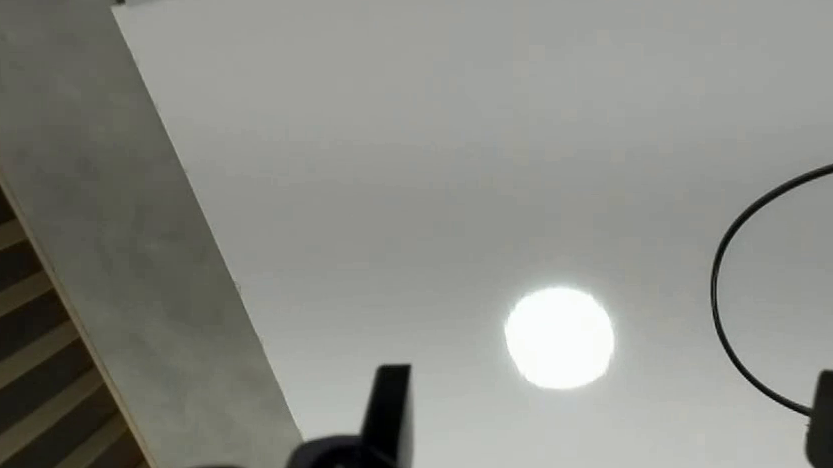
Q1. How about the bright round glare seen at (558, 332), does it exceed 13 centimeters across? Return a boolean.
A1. False

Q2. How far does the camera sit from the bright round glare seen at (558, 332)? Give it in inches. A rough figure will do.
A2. Approximately 23 inches

